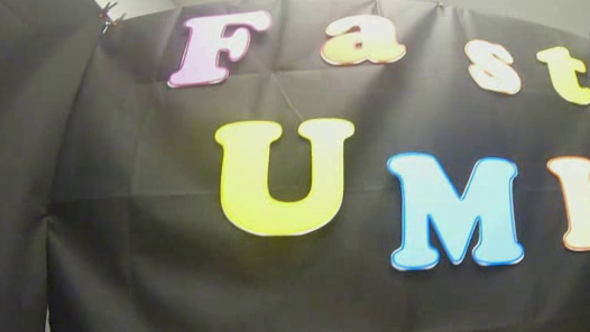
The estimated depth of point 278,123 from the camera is 880 mm.
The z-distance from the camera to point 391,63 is 946 mm.
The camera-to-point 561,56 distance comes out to 997 mm.
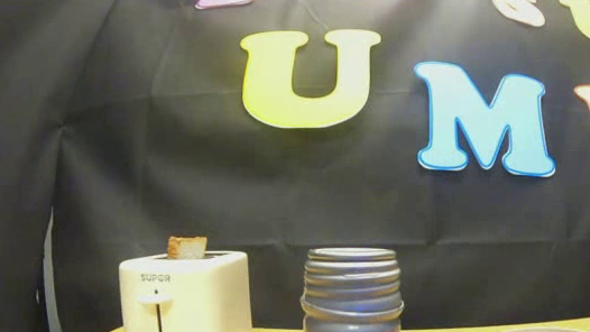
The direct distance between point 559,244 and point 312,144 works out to 589 mm.
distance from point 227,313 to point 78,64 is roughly 914 mm
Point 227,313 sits 378 mm from the camera.
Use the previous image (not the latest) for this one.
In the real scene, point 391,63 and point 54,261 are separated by 1043 mm, point to point.
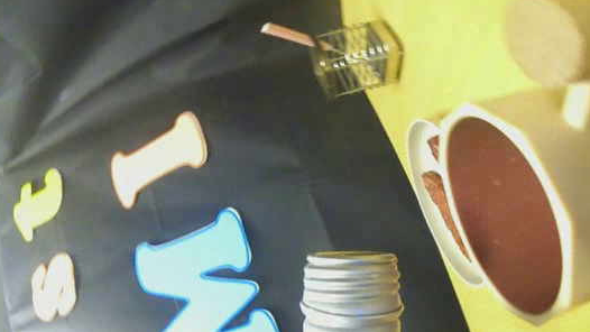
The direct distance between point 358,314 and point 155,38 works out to 1039 mm.
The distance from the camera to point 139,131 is 936 mm.
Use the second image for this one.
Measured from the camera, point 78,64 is 871 mm away.
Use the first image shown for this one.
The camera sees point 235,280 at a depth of 731 mm.
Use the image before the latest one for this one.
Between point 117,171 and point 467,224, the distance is 763 mm.
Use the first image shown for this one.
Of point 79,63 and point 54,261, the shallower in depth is point 54,261.
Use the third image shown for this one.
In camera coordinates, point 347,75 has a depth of 530 mm.
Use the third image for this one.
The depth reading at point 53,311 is 808 mm.
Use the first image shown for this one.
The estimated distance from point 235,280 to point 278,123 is 424 mm.
